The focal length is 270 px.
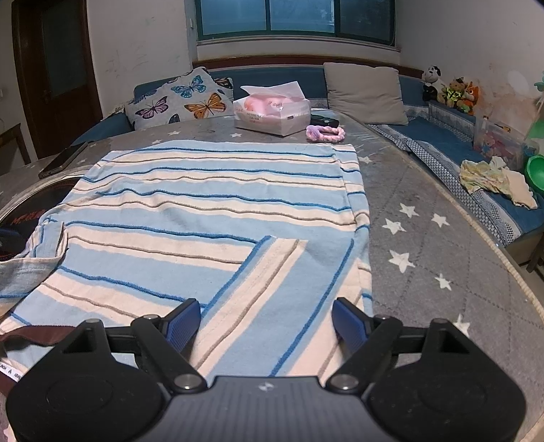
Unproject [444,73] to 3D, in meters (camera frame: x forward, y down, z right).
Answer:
(1.677, -1.295, 1.481)

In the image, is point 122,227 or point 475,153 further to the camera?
point 475,153

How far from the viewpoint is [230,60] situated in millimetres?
1814

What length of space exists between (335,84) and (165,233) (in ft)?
6.021

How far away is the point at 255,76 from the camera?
1.683 metres

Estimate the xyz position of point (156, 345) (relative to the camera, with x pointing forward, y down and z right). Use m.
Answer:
(0.068, 0.037, -0.035)

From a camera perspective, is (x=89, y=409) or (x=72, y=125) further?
(x=72, y=125)

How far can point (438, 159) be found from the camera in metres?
1.187

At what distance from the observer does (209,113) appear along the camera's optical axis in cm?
145.0

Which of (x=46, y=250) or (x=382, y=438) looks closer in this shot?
(x=382, y=438)

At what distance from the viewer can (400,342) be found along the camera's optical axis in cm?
8.2

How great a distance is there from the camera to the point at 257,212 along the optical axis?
24.7 centimetres

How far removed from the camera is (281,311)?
15.5 centimetres

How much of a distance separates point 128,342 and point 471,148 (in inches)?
75.03

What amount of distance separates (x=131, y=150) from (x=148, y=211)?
0.227 m

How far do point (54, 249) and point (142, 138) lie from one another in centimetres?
37.2

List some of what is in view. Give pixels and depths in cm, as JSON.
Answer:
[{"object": "striped shirt", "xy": [209, 213], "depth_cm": 24.6}, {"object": "star-patterned table", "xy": [427, 242], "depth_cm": 21.6}]

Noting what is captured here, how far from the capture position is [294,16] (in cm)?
209.6
